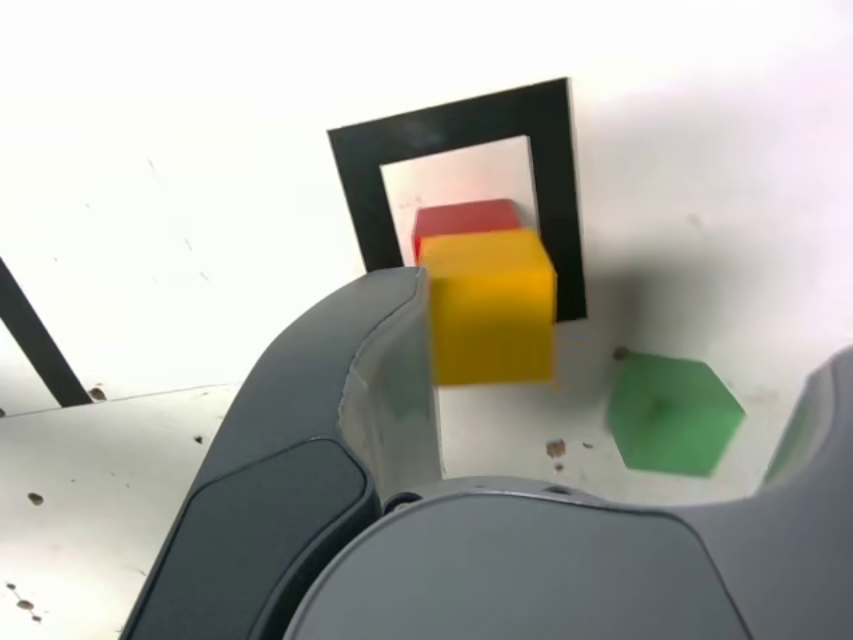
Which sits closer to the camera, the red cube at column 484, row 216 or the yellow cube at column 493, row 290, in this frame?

The yellow cube.

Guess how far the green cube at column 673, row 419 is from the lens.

22.7 cm.

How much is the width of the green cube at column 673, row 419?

6.0 cm.

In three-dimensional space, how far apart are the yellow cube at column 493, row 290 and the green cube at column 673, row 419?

12.6 cm.

